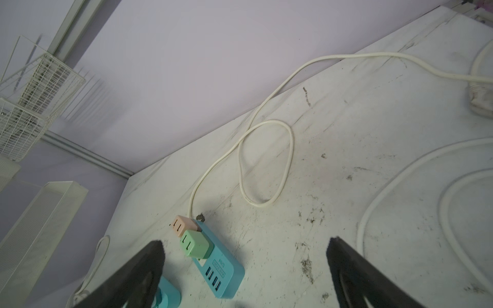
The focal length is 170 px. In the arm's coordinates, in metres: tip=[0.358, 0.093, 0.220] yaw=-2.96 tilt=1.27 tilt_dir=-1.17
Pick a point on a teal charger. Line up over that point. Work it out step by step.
Teal charger: pixel (221, 271)
Going straight down, the gripper lands at: (335, 284)
Offset right in the picture ~ -0.160 m
Offset up in the picture ~ 0.024 m
Picture right, in the arm's axes = (cos(yaw), sin(yaw)) = (cos(-2.96), sin(-2.96)) = (-0.984, -0.181)
Picture up, in the arm's axes = (-sin(yaw), cos(yaw)) = (0.181, -0.984)
Move = offset right * picture right + offset up * picture up = -0.160 * (-0.984, -0.181) + 0.024 * (0.181, -0.984) = (0.162, 0.005) m
New position = tip + move = (0.358, 0.093) + (0.162, 0.005) = (0.520, 0.098) m
Distance to move = sqrt(0.162**2 + 0.005**2) = 0.162 m
Lined up already (within 0.02 m)? 0.162 >= 0.02, so no
